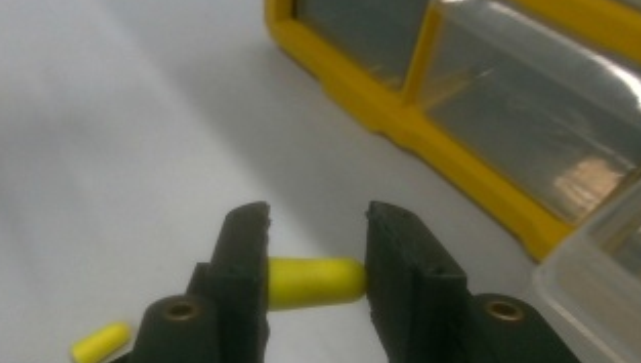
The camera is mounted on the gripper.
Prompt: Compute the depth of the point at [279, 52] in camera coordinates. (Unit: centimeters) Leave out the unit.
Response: 34.6

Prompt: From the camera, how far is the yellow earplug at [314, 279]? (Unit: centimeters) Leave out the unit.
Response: 8.7

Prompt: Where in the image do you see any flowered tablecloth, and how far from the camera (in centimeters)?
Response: flowered tablecloth not found

